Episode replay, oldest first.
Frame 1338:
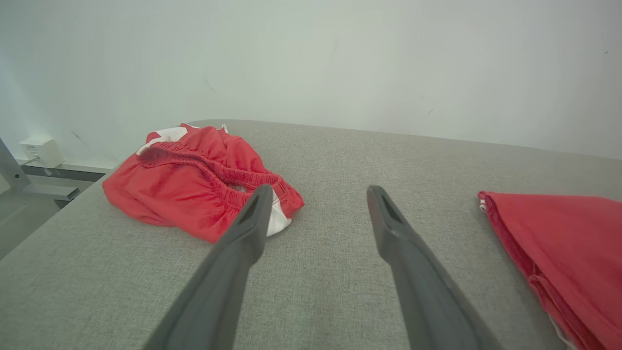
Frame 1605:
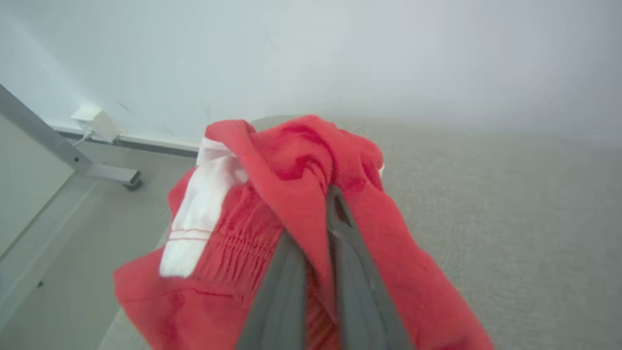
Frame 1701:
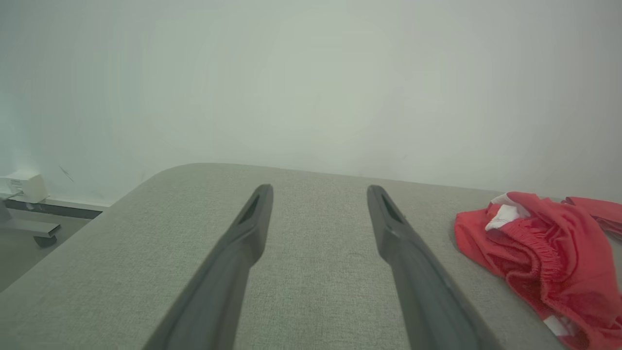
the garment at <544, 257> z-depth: 9 in.
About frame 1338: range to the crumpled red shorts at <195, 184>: 10 in.
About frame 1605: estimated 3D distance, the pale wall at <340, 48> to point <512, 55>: 9 in.
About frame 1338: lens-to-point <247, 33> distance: 21 in.
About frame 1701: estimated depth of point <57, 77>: 24 in.
